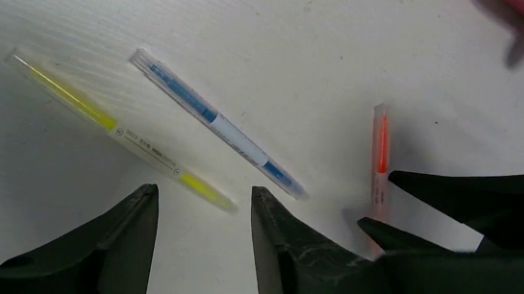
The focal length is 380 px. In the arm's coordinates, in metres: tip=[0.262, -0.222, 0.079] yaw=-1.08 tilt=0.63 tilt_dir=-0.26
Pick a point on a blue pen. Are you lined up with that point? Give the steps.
Blue pen: at (154, 70)
Going straight down, the gripper lands at: (153, 135)
Gap right in the image ~ 0.001 m
Gap up in the image ~ 0.037 m
Image right, in the arm's axes = (cos(yaw), sin(yaw)) = (cos(-1.08), sin(-1.08)) = (0.471, -0.882)
Image up, in the arm's axes = (-sin(yaw), cos(yaw)) = (0.882, 0.471)
Move = gap right * image right + gap up * image up = 0.001 * (0.471, -0.882) + 0.037 * (0.882, 0.471) = (0.033, 0.017) m
New position = tip + move = (0.262, -0.222) + (0.033, 0.017) = (0.295, -0.205) m
Length of the move = sqrt(0.033**2 + 0.017**2) = 0.037 m
Lined up (within 0.02 m)? 0.037 >= 0.02, so no
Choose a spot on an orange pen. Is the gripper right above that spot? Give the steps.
Orange pen: at (381, 147)
Going straight down, the gripper lands at: (153, 135)
Gap right in the image ~ 0.167 m
Gap up in the image ~ -0.037 m
Image right, in the arm's axes = (cos(yaw), sin(yaw)) = (cos(-1.08), sin(-1.08)) = (0.471, -0.882)
Image up, in the arm's axes = (-sin(yaw), cos(yaw)) = (0.882, 0.471)
Move = gap right * image right + gap up * image up = 0.167 * (0.471, -0.882) + (-0.037) * (0.882, 0.471) = (0.046, -0.165) m
New position = tip + move = (0.262, -0.222) + (0.046, -0.165) = (0.308, -0.387) m
Length of the move = sqrt(0.046**2 + (-0.165)**2) = 0.171 m
Lined up (within 0.02 m)? 0.171 >= 0.02, so no
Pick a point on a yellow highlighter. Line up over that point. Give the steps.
Yellow highlighter: at (58, 89)
Going straight down, the gripper lands at: (153, 135)
Gap right in the image ~ -0.043 m
Gap up in the image ~ 0.031 m
Image right, in the arm's axes = (cos(yaw), sin(yaw)) = (cos(-1.08), sin(-1.08)) = (0.471, -0.882)
Image up, in the arm's axes = (-sin(yaw), cos(yaw)) = (0.882, 0.471)
Move = gap right * image right + gap up * image up = -0.043 * (0.471, -0.882) + 0.031 * (0.882, 0.471) = (0.007, 0.053) m
New position = tip + move = (0.262, -0.222) + (0.007, 0.053) = (0.269, -0.169) m
Length of the move = sqrt(0.007**2 + 0.053**2) = 0.053 m
Lined up already (within 0.02 m)? 0.053 >= 0.02, so no
